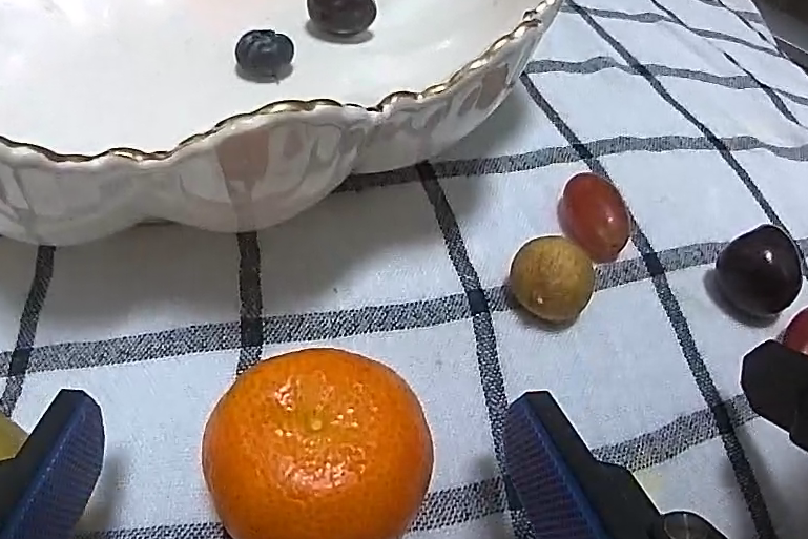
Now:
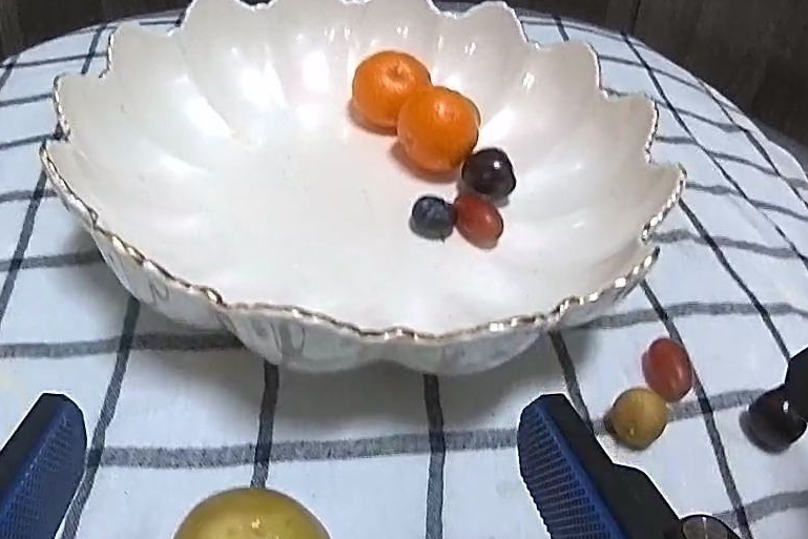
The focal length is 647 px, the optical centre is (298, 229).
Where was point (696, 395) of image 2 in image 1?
[638, 251]
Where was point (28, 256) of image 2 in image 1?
out of view
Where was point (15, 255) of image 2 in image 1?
out of view
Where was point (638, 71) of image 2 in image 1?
out of view
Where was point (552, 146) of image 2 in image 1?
out of view
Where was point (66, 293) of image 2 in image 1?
out of view
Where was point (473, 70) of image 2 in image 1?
out of view
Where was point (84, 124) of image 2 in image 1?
out of view
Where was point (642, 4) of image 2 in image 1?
out of view
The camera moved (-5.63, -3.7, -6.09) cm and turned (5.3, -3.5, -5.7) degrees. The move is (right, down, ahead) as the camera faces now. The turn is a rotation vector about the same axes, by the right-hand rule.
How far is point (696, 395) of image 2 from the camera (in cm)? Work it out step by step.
Match in image 1: (638, 251)
Lens distortion: too large to triangulate
Depth ≈ 23.1 cm
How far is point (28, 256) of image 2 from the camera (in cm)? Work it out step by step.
Match in image 1: out of view, so can't triangulate
Depth ≈ 29.2 cm
